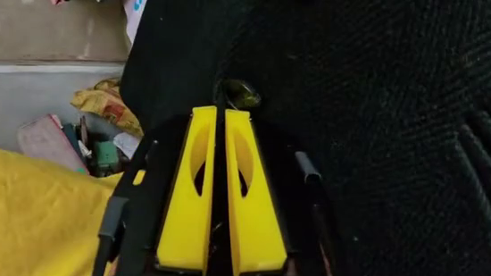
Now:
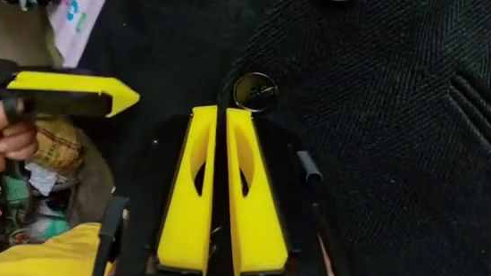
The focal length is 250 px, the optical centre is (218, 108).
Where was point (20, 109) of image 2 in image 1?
moved
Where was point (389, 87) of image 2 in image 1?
[364, 105]
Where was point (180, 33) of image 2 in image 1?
[194, 29]
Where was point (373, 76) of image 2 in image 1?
[346, 88]
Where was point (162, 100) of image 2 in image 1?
[181, 92]
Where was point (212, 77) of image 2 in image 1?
[212, 74]
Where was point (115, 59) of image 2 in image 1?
[156, 52]
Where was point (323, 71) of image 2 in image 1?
[294, 76]
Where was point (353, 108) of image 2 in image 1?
[321, 126]
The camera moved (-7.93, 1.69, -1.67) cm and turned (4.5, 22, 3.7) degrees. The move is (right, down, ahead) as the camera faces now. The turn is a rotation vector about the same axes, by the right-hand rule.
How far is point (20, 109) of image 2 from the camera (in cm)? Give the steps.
Match in image 1: it moved, so can't triangulate
Depth: about 17.3 cm
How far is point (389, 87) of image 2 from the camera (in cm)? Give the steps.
Match in image 1: (364, 105)
Lens distortion: too large to triangulate
Depth: about 12.7 cm
